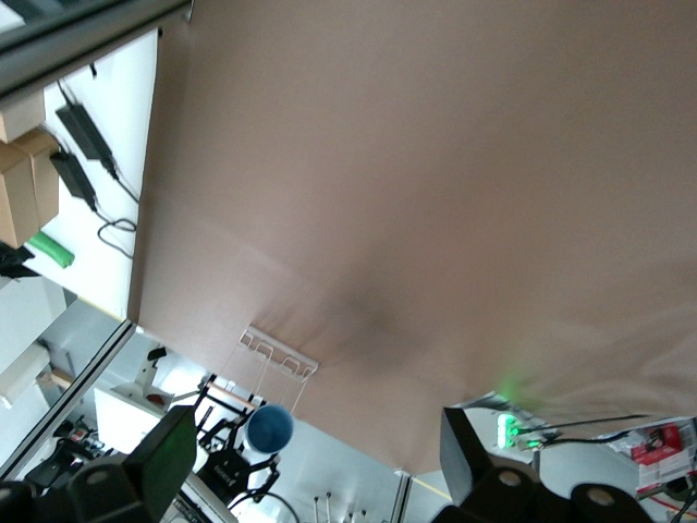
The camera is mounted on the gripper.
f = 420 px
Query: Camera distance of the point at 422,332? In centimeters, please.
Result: Around 94.7cm.
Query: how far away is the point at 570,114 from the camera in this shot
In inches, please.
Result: Around 20.5in.
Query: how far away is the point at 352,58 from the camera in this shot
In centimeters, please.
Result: Around 56.1cm.
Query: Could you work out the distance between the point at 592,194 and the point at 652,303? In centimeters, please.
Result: Around 24.4cm.
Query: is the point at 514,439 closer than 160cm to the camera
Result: Yep.
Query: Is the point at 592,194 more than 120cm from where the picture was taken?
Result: Nope.
